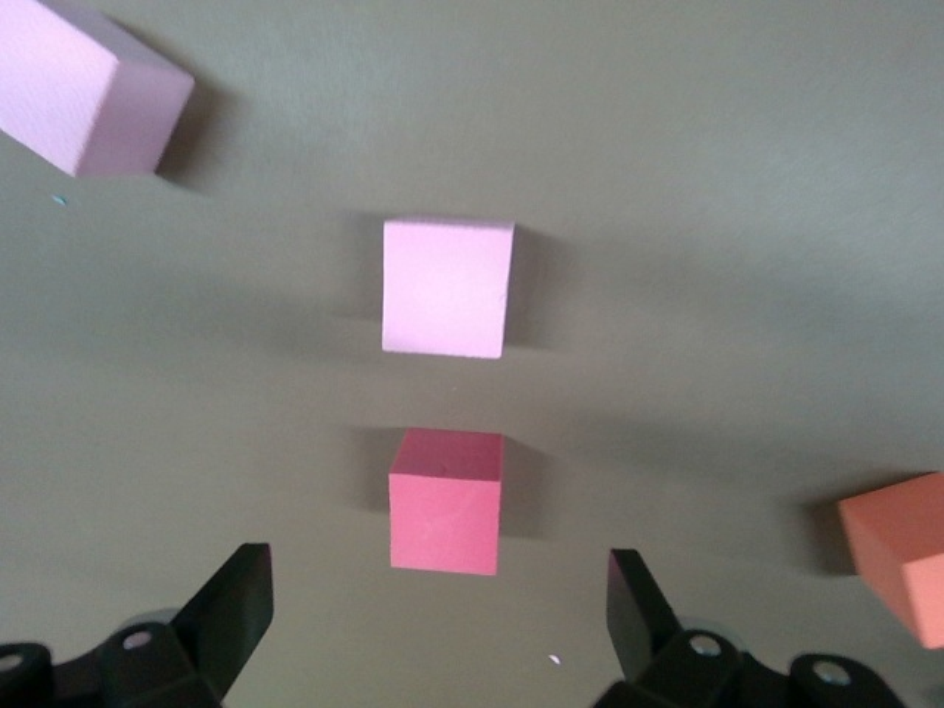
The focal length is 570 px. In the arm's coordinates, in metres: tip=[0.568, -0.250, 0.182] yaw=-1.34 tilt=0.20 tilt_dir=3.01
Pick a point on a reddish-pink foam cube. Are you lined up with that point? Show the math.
Reddish-pink foam cube: at (447, 471)
Going straight down, the gripper lands at: (481, 377)
Gap right in the picture ≈ -0.016 m
Gap up in the picture ≈ -0.037 m
Picture right, in the arm's axes = (cos(yaw), sin(yaw)) = (cos(-1.34), sin(-1.34)) = (0.229, -0.973)
Picture up, in the arm's axes = (-sin(yaw), cos(yaw)) = (0.973, 0.229)
Move = gap right × picture right + gap up × picture up = -0.016 × (0.229, -0.973) + (-0.037) × (0.973, 0.229) = (-0.040, 0.007) m
Target = tip + move = (0.568, -0.250) + (-0.040, 0.007) = (0.528, -0.243) m
Length of the move = √((-0.040)² + 0.007²) = 0.041 m
Lined up (within 0.02 m)? 0.041 ≥ 0.02, so no
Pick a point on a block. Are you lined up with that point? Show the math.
Block: at (93, 102)
Going straight down, the gripper lands at: (481, 377)
Gap right in the picture ≈ -0.167 m
Gap up in the picture ≈ 0.150 m
Picture right, in the arm's axes = (cos(yaw), sin(yaw)) = (cos(-1.34), sin(-1.34)) = (0.229, -0.973)
Picture up, in the arm's axes = (-sin(yaw), cos(yaw)) = (0.973, 0.229)
Move = gap right × picture right + gap up × picture up = -0.167 × (0.229, -0.973) + 0.150 × (0.973, 0.229) = (0.108, 0.197) m
Target = tip + move = (0.568, -0.250) + (0.108, 0.197) = (0.676, -0.053) m
Length of the move = √(0.108² + 0.197²) = 0.225 m
Lined up (within 0.02 m)? 0.225 ≥ 0.02, so no
